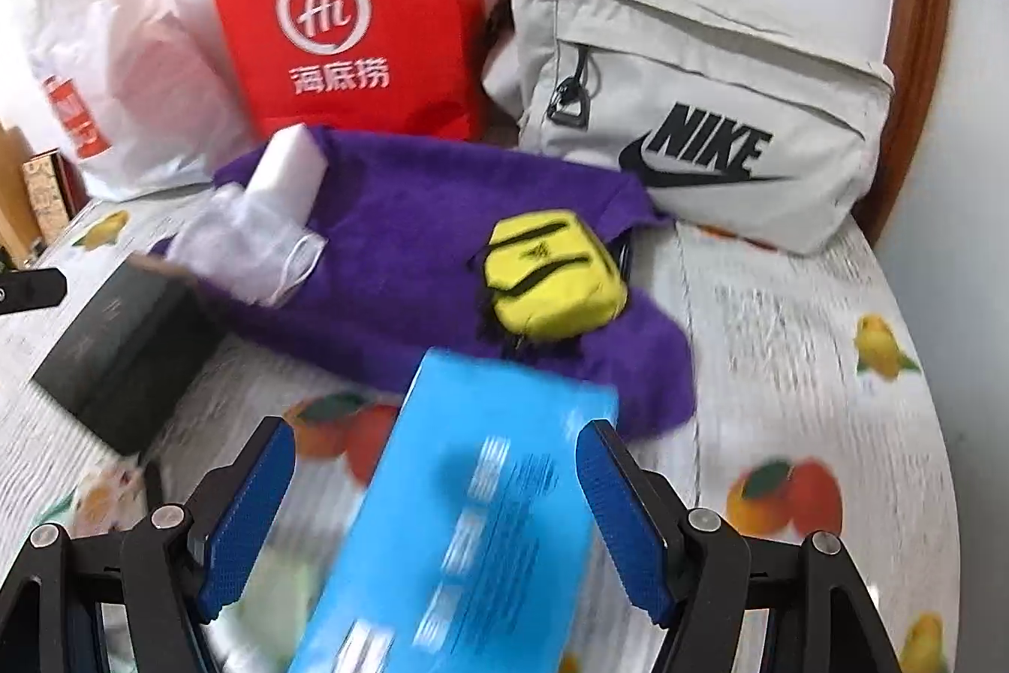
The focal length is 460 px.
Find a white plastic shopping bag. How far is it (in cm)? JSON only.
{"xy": [126, 79], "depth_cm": 31.9}
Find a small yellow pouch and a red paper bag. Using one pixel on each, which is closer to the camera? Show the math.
Small yellow pouch: at (550, 273), depth: about 24.3 cm
Red paper bag: at (344, 18), depth: about 32.5 cm
Depths: 24.3 < 32.5
Closer: small yellow pouch
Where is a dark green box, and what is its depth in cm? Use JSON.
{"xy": [126, 348], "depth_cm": 21.8}
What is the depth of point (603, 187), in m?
0.321
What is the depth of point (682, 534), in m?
0.068
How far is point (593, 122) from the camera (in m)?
0.308
